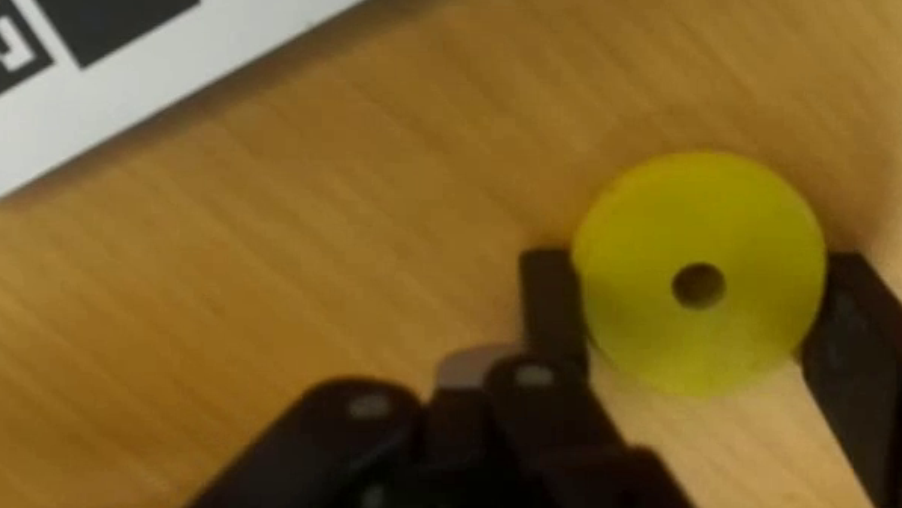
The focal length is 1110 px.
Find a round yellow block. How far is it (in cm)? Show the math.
Pixel: (695, 244)
Edges: (678, 154), (729, 391)
Size in the image = sqrt((729 - 678)**2 + (391 - 154)**2) = 242 px
Real size ~ 3.6 cm
Distance = focal length * real size / size in the image = 1110 * 3.6 / 242 = 16.5 cm
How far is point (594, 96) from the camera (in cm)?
15.9
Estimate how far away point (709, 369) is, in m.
0.163
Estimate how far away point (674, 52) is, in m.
0.157
